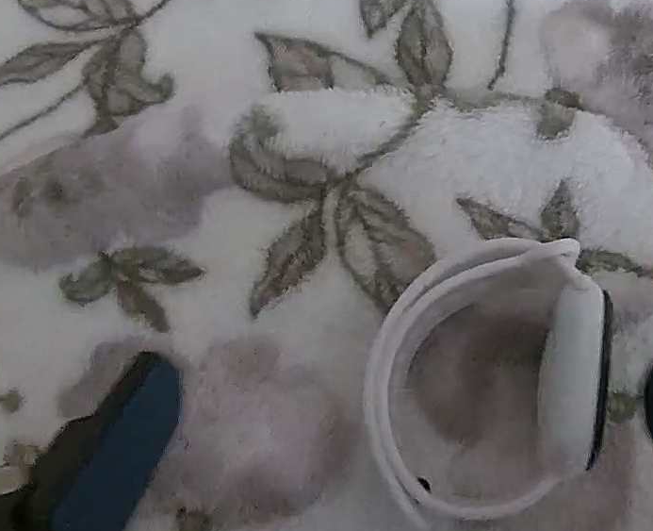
[request] How far is the spot at (572,35) located from the soft blanket at (317,21) (inches)? Round it. Just the number.
[reply] 3
[request] Judging by depth only, is the spot at (480,87) nearer to the viewer than the spot at (439,422)? True or false?
[reply] False.
[request] Can you tell how far the soft blanket at (317,21) is from the camera (inches)? Round it. Just the number.
[reply] 6
[request] Any idea how far the spot at (480,87) is from the spot at (314,479) (inches)? Round it. Just the number.
[reply] 4
[request] Where along the depth axis is the spot at (572,35), counting from the camera (inches)? Round it. Just the number.
[reply] 6
[request] How much further away from here is the spot at (45,59) than the spot at (243,255) (inches)? Round it. Just the number.
[reply] 1
[request] does the spot at (314,479) exceed 7.4 inches in distance from the camera
True or false?
[reply] False.
[request] what is distance of the spot at (142,303) to the camera
(in inches) Round it. Just the number.
[reply] 5
